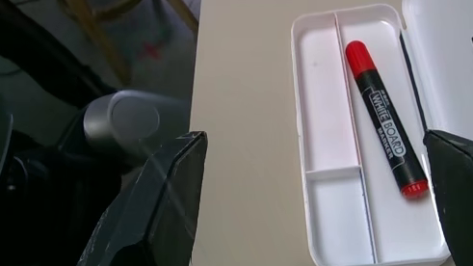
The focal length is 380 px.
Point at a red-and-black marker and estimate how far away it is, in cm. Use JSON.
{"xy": [407, 171], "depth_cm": 23.6}
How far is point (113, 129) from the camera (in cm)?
43.1
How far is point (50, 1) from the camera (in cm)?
159.0
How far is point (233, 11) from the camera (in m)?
0.342
